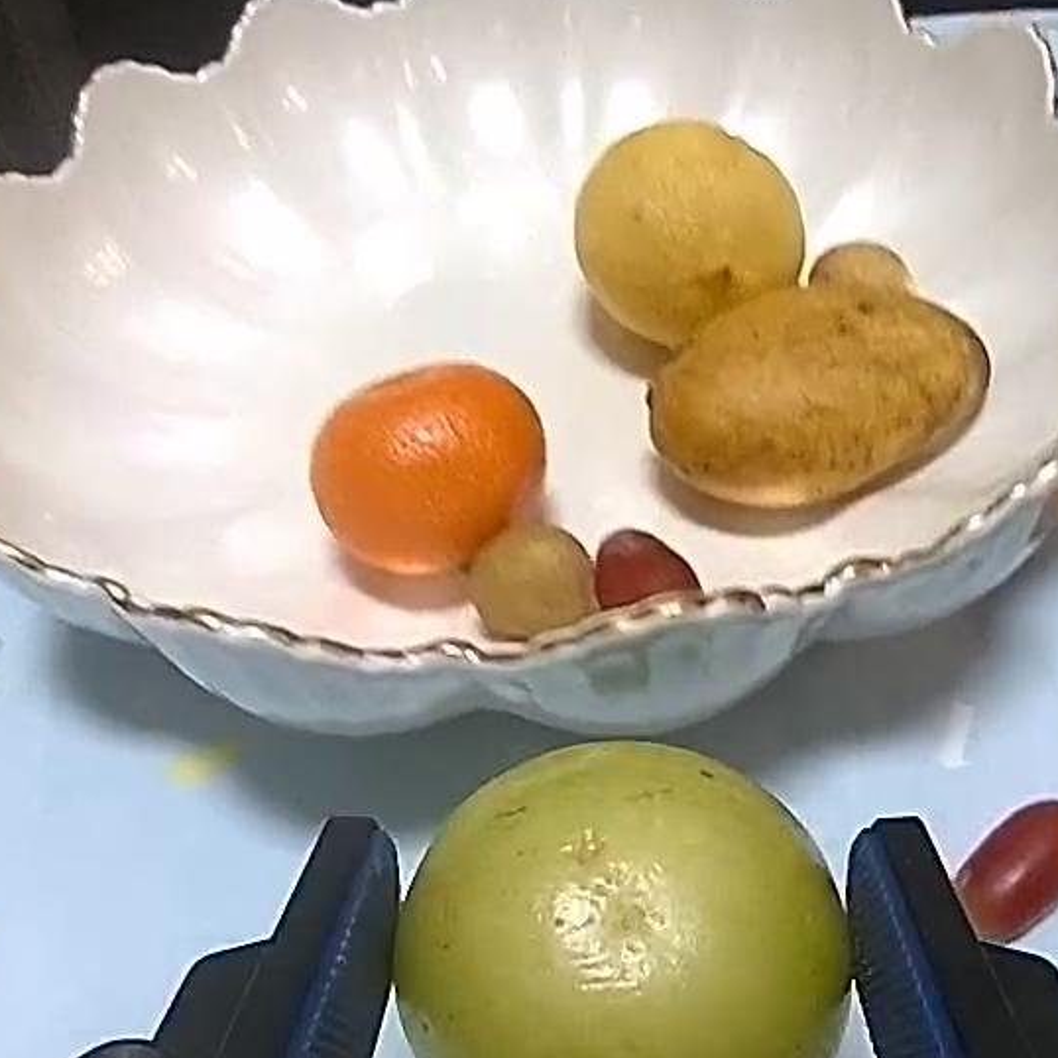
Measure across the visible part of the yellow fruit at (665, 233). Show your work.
Actual span ≈ 5.2 cm
Edges: (583, 280), (780, 169)
Apparent span = √((780 − 583)² + (280 − 169)²) = 226 px
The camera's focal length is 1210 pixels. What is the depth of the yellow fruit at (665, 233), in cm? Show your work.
Depth = focal length × actual span ÷ apparent span = 1210 × 5.2 ÷ 226 = 27.8 cm
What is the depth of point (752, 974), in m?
0.101
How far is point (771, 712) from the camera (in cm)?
22.7
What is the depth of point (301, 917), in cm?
9.9
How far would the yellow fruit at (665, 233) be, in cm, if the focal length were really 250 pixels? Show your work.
Depth = focal length × actual span ÷ apparent span = 250 × 5.2 ÷ 226 = 5.8 cm
